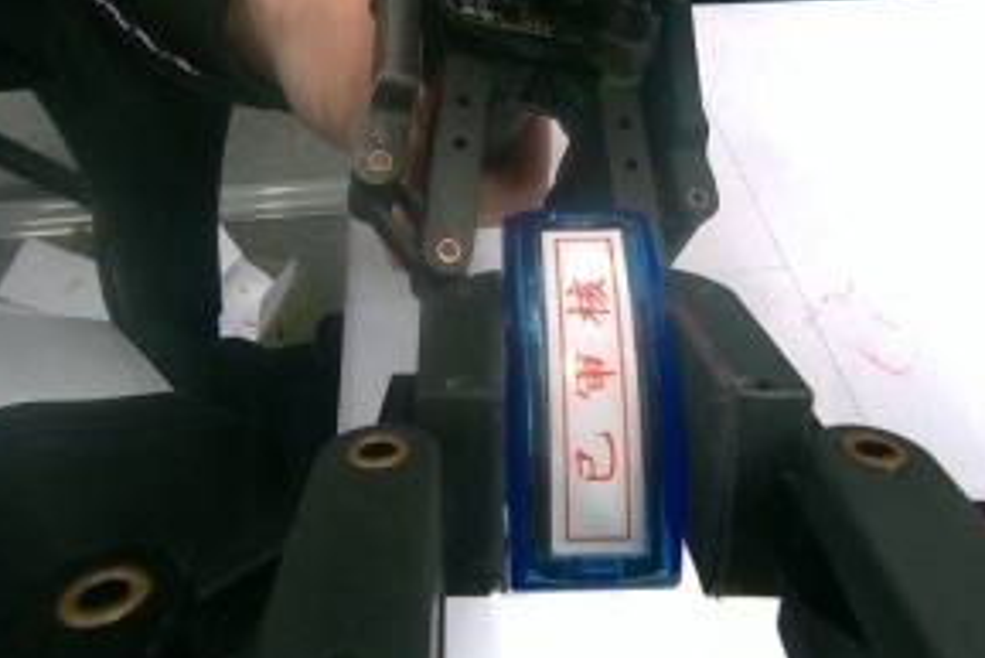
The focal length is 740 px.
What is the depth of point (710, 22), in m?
0.486
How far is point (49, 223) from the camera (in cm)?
135.9
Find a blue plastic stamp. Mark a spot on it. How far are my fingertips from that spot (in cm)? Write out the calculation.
Where the fingertips would meet: at (572, 335), depth ≈ 11.2 cm
Blue plastic stamp: at (598, 485), depth ≈ 8.0 cm
Forward = object depth - fingertip depth = 8.0 - 11.2 = -3.2 cm
Right of the fingertips ≈ 0.0 cm
Down from the fingertips ≈ 1.4 cm
Distance = √(forward² + right² + down²) = √((-3.2)² + 0.0² + 1.4²) = 3.5 cm
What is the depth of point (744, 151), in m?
0.395
